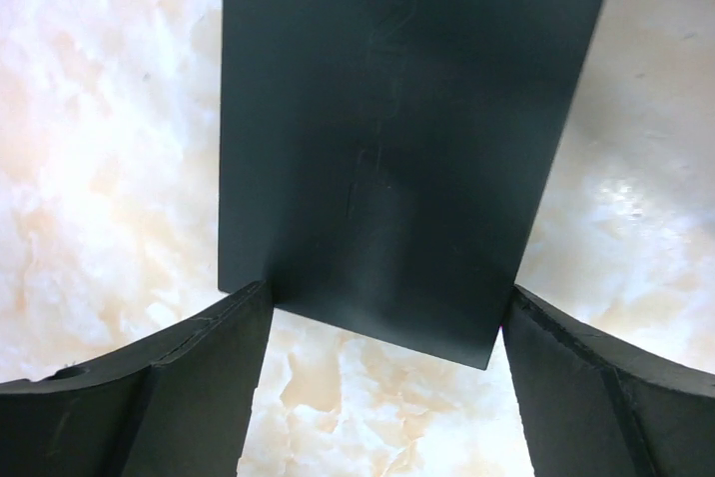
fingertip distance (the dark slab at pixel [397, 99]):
6.5 cm
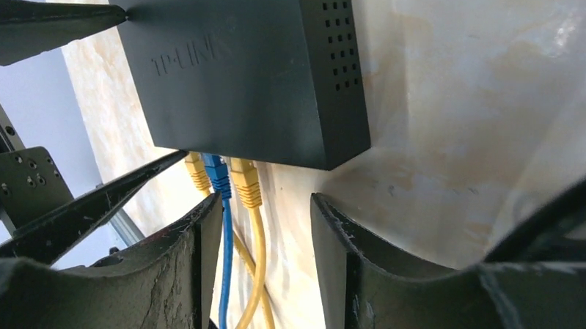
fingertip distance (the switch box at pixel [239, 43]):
7.0 cm
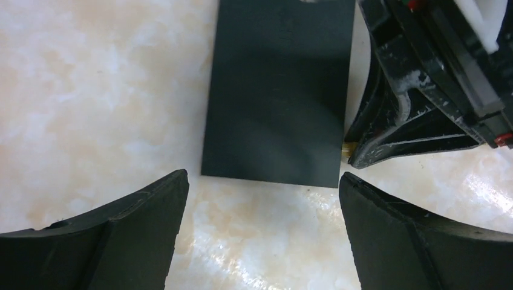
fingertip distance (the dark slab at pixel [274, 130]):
5.8 cm
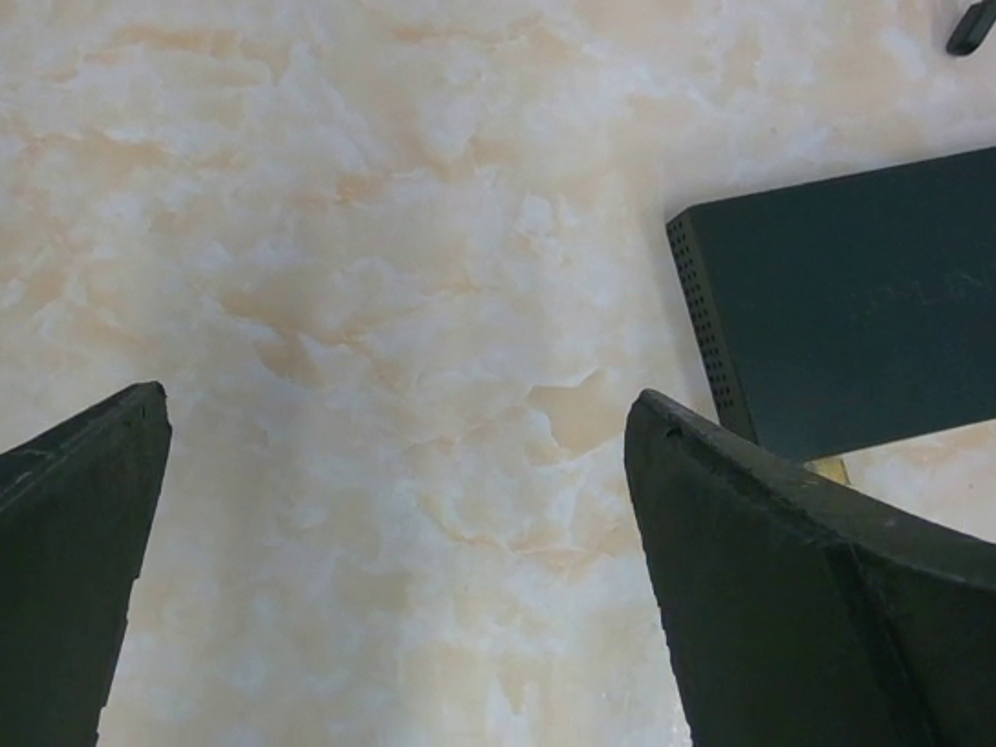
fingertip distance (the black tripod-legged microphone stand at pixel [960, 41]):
32.7 cm
